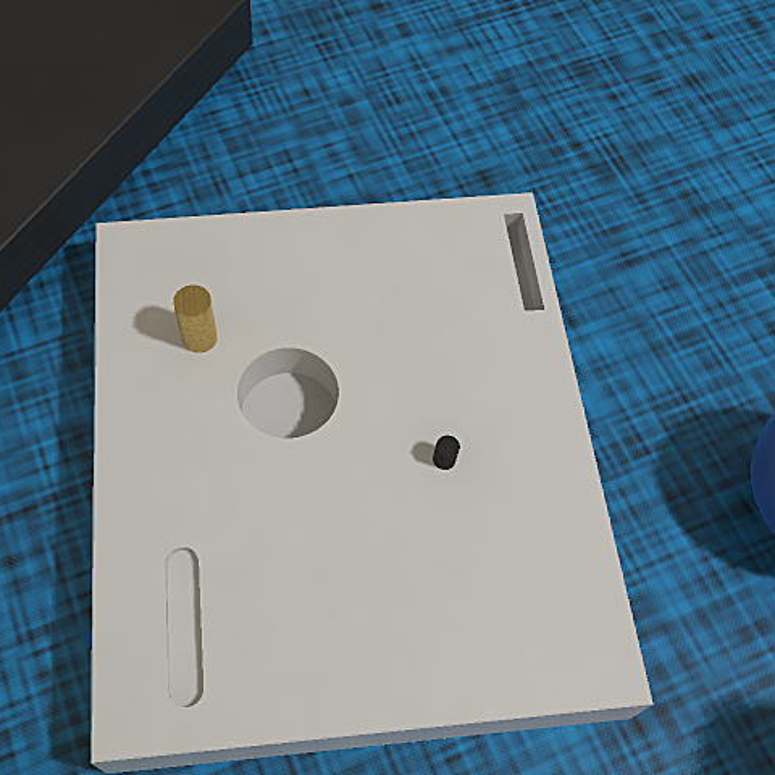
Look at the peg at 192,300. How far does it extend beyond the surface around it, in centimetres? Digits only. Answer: 2.3
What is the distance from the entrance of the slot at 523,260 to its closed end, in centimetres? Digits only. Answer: 1.1
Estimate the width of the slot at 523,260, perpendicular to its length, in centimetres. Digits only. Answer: 0.7
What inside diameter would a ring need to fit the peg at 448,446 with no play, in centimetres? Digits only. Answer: 0.7
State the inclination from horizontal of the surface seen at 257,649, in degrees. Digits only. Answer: 0
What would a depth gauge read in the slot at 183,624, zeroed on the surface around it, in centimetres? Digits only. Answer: 0.3
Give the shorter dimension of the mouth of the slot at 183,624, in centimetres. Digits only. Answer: 1.0
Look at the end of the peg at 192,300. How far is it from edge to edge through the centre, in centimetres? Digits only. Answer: 1.2
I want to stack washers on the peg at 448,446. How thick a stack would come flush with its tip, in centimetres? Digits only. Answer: 1.0
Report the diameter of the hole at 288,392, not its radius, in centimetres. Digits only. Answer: 3.3
